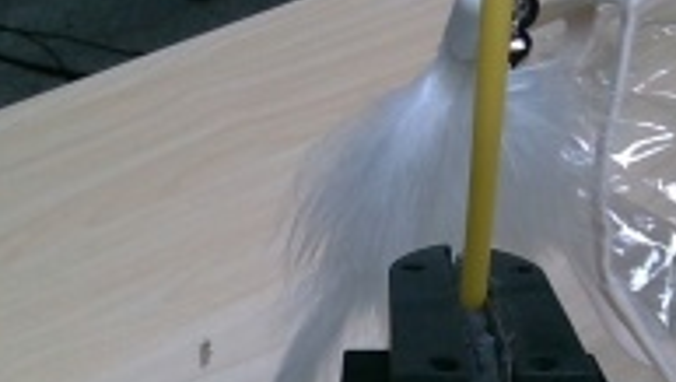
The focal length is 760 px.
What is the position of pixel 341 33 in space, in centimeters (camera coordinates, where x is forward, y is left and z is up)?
(52.2, -0.4, 10.3)

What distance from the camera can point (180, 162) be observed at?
1.526 feet

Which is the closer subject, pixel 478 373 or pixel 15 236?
pixel 478 373

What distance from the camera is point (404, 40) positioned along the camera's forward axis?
51.3 cm

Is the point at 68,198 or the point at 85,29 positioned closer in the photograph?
the point at 68,198

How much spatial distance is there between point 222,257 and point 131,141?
10.6 cm

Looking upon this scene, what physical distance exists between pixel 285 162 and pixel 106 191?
0.105 meters

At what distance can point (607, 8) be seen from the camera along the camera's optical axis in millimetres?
296

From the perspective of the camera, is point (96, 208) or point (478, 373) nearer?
point (478, 373)

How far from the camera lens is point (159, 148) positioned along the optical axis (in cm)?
47.3

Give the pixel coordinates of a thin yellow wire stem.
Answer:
[499,64]

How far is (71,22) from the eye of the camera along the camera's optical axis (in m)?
1.531

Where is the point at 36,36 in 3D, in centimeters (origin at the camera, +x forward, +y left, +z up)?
(151.6, 56.3, 28.5)

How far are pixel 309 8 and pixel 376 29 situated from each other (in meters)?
0.051

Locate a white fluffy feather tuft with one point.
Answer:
[397,183]

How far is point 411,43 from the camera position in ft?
1.678

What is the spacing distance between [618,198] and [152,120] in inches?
11.15

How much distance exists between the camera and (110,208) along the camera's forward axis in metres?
0.449

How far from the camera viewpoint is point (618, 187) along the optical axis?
42.7 cm
